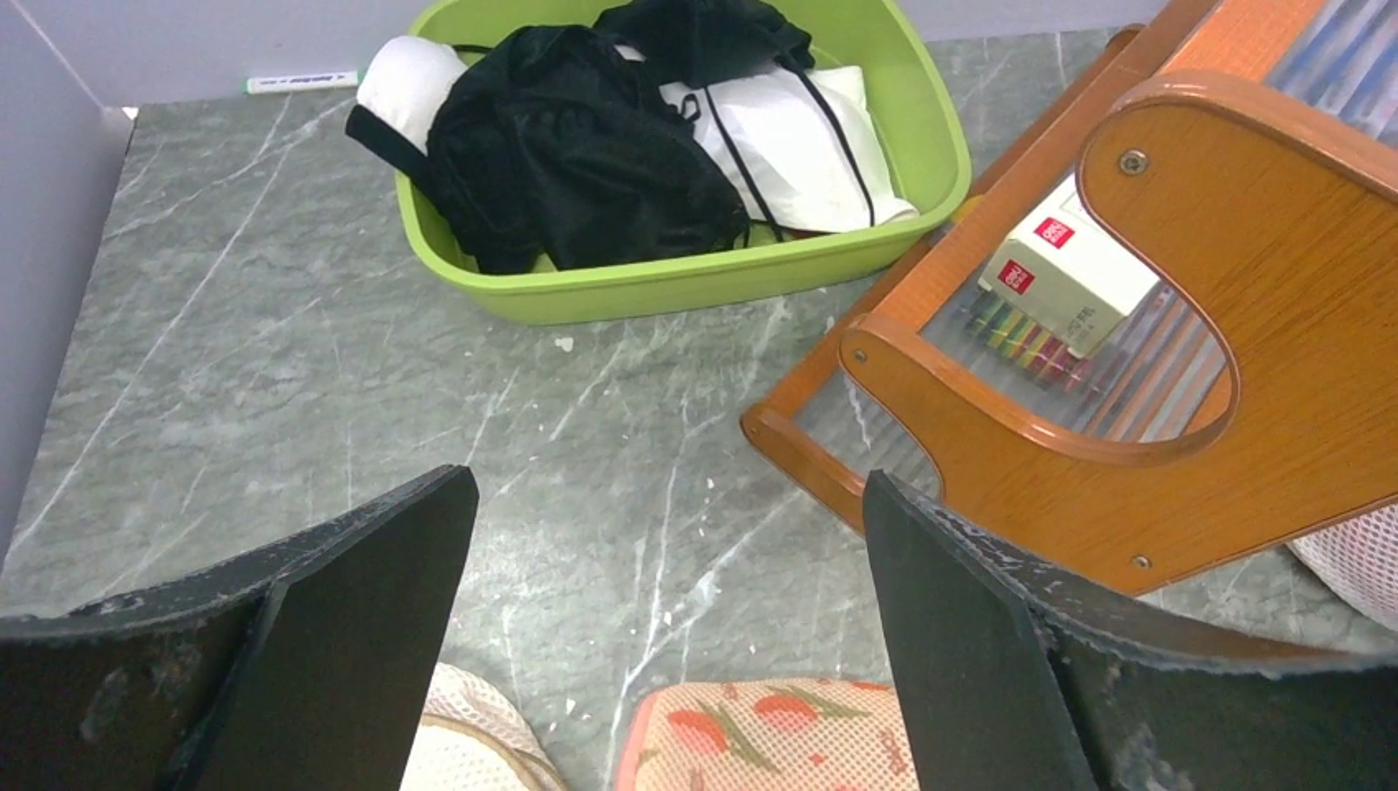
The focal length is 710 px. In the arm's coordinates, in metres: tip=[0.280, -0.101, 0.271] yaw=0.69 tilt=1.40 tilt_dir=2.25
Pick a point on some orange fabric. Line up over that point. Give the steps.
Orange fabric: at (808, 734)
Where the gripper would land: (674, 673)
Gap right in the image ≈ 0.065 m
Gap up in the image ≈ -0.031 m
Image right, in the arm's axes = (cos(yaw), sin(yaw)) = (cos(0.69), sin(0.69)) = (0.771, 0.637)
Image up, in the arm's axes = (-sin(yaw), cos(yaw)) = (-0.637, 0.771)
Move = gap right · image right + gap up · image up = 0.065 · (0.771, 0.637) + (-0.031) · (-0.637, 0.771) = (0.070, 0.018) m
Target = tip + move = (0.280, -0.101) + (0.070, 0.018) = (0.350, -0.083) m
Length of the move = √(0.070² + 0.018²) = 0.072 m
Lined up before moving (within 0.02 m)? 0.072 ≥ 0.02, so no
